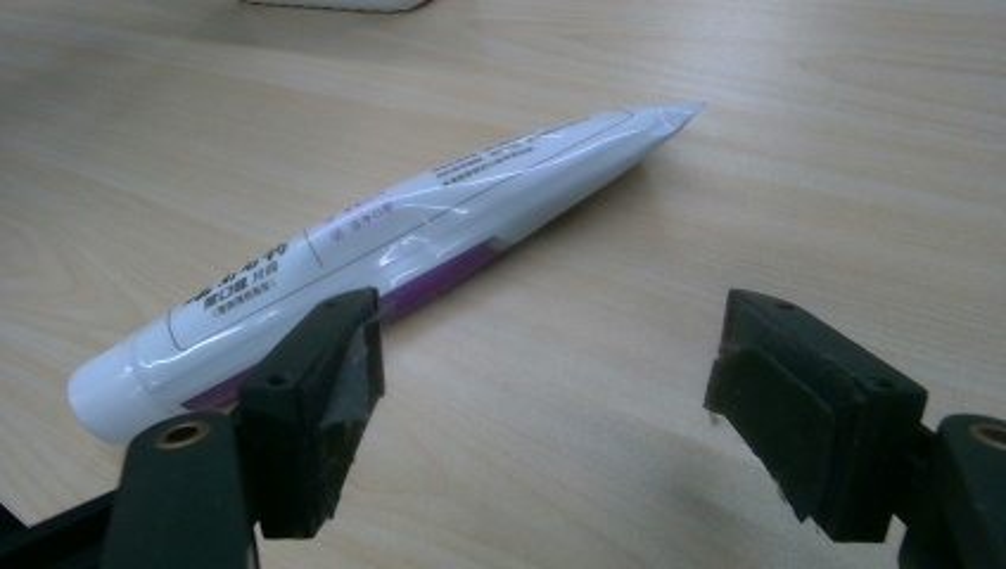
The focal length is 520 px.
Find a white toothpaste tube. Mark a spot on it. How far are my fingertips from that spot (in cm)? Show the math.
Where the fingertips would meet: pixel (542, 324), depth ≈ 11.2 cm
White toothpaste tube: pixel (409, 240), depth ≈ 15.3 cm
Forward = object depth − fingertip depth = 15.3 − 11.2 = 4.1 cm
Right of the fingertips ≈ -3.6 cm
Down from the fingertips ≈ -2.2 cm
Total distance = √(forward² + right² + down²) = √(4.1² + (-3.6)² + (-2.2)²) = 5.9 cm
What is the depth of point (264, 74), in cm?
25.8
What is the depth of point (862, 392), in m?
0.064
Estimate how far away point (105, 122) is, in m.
0.263
